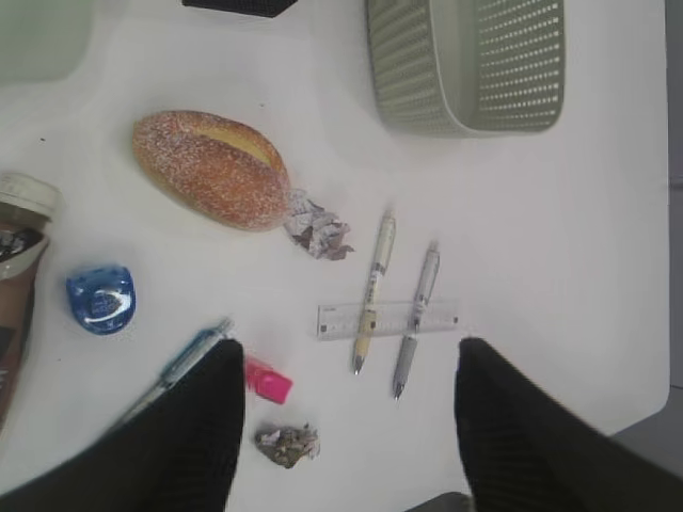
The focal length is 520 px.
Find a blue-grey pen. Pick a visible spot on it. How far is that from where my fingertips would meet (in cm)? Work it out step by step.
Where the fingertips would meet: at (352, 376), depth ≈ 12.0 cm
Blue-grey pen: at (430, 269), depth ≈ 48.5 cm
Ahead = object depth - fingertip depth = 48.5 - 12.0 = 36.5 cm
Right of the fingertips ≈ 7.9 cm
Down from the fingertips ≈ -0.3 cm
Distance = √(ahead² + right² + down²) = √(36.5² + 7.9² + (-0.3)²) = 37.3 cm
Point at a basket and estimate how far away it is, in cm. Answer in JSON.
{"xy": [465, 68], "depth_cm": 50.9}
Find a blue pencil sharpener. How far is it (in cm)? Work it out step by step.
Location: (100, 292)
Opposite edges: (95, 268), (110, 333)
Size in pixels = √((110 - 95)² + (333 - 268)²) = 67 px
Actual size ≈ 4.1 cm
Depth = focal length · actual size / size in pixels = 520 · 4.1 / 67 = 31.8 cm
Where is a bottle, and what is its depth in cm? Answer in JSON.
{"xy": [29, 200], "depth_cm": 28.2}
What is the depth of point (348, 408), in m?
0.449
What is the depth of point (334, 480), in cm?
44.4
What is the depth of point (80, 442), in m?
0.335
